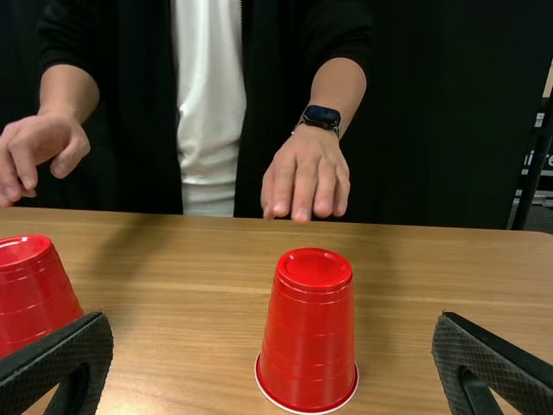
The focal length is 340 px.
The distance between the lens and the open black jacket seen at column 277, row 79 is 59.5 cm.
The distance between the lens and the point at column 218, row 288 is 44.1 cm.
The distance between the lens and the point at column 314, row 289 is 24.6 cm.
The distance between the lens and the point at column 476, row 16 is 79.0 cm.
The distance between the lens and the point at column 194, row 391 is 29.6 cm.
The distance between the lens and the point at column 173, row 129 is 62.4 cm.
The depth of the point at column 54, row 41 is 52.3 cm.
